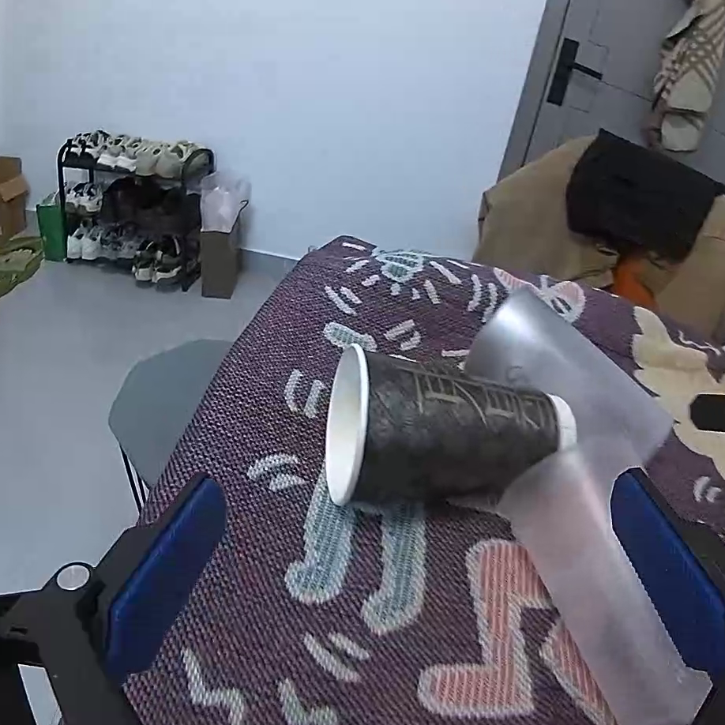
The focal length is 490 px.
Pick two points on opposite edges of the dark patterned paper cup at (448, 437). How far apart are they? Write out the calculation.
Actual span ≈ 7.1 cm
Edge pixels: (435, 499), (463, 372)
Span in pixels = sqrt((463 - 435)^2 + (499 - 372)^2) = 130 px
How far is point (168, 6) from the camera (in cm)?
128.0
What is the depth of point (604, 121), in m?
1.458
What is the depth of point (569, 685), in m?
0.192
